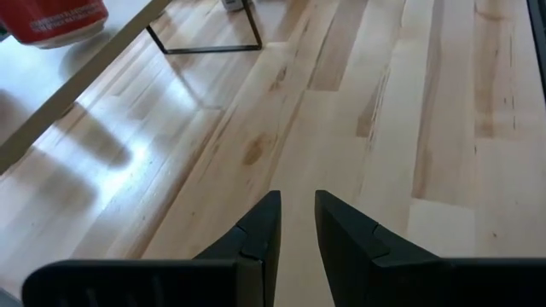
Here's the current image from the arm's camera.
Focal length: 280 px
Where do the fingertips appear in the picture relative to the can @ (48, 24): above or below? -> Below.
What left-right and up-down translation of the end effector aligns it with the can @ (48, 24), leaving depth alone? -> 17.0 centimeters left, then 7.7 centimeters up.
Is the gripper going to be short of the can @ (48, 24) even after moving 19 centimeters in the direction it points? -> Nope.
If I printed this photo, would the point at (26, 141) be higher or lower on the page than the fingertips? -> Higher.
